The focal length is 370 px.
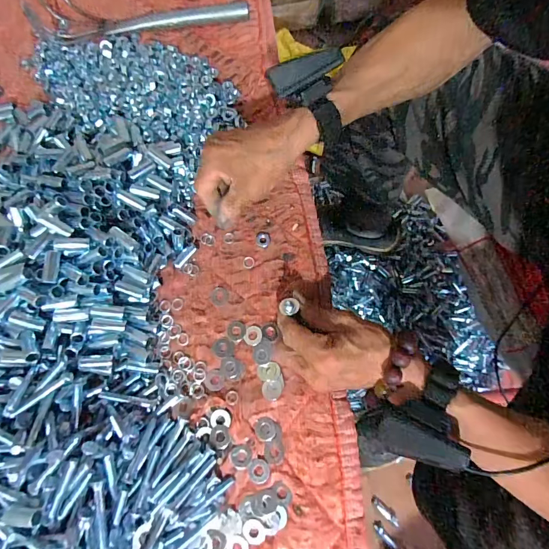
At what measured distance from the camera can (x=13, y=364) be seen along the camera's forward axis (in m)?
0.373

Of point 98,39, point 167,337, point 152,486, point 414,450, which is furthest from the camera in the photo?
point 98,39

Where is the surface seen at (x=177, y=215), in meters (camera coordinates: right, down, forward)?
(-0.117, -0.073, 0.440)

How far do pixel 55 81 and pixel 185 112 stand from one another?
198 millimetres

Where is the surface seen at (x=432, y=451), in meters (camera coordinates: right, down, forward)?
(0.132, 0.147, 0.321)

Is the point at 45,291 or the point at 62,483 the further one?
the point at 45,291

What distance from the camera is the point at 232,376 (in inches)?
16.16

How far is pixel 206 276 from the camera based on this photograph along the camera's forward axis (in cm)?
44.1

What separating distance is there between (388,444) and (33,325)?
0.357m

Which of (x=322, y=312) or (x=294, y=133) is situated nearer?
(x=294, y=133)

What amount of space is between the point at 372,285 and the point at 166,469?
573mm

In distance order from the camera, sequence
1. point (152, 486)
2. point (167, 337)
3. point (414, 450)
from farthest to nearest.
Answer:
point (167, 337) → point (152, 486) → point (414, 450)

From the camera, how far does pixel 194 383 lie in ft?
1.347

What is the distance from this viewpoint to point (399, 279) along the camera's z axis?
0.824 metres

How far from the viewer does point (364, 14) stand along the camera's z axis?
102.0cm

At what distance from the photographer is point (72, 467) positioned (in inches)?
13.23

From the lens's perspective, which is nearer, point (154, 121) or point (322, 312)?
point (322, 312)

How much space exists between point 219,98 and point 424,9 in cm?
26.8

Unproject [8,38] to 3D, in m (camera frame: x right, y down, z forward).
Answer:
(-0.396, -0.352, 0.521)

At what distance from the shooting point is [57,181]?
1.355 ft

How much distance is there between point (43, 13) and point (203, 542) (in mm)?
706

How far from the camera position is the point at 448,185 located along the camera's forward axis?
0.506 m

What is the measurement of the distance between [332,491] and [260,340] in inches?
6.33
